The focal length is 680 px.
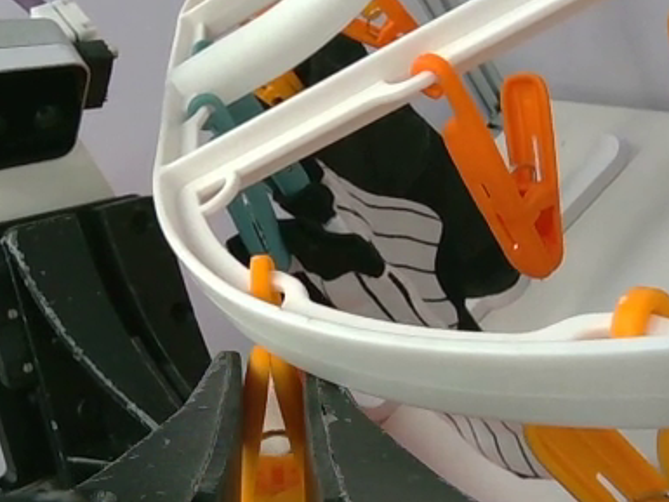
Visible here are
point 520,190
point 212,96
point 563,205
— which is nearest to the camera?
point 520,190

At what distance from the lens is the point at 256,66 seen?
0.730ft

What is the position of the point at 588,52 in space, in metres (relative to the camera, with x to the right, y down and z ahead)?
(0.259, -0.201, 0.713)

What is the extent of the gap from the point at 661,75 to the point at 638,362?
64.9 cm

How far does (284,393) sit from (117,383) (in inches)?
3.12

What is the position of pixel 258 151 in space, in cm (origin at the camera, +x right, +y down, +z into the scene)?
(-1.9, -2.5, 17.5)

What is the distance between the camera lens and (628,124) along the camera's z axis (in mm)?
691

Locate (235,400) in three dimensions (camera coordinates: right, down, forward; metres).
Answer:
(-0.017, 0.026, 0.114)

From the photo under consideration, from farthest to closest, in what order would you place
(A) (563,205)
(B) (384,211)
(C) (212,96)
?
(A) (563,205) > (B) (384,211) > (C) (212,96)

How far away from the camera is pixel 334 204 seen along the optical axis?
275mm

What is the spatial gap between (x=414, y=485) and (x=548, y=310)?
0.544 meters

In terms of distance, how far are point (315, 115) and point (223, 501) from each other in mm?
116

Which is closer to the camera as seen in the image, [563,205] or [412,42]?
[412,42]

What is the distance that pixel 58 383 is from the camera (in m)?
0.202

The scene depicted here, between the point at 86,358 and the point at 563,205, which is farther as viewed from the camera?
the point at 563,205

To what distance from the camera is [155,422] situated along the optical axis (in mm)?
188

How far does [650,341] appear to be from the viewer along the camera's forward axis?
0.303ft

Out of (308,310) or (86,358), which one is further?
(86,358)

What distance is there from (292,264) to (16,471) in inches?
4.66

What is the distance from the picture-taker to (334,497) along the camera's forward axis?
7.5 cm

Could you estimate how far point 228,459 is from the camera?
0.287ft

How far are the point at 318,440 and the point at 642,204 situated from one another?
0.588 metres

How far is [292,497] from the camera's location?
136 millimetres
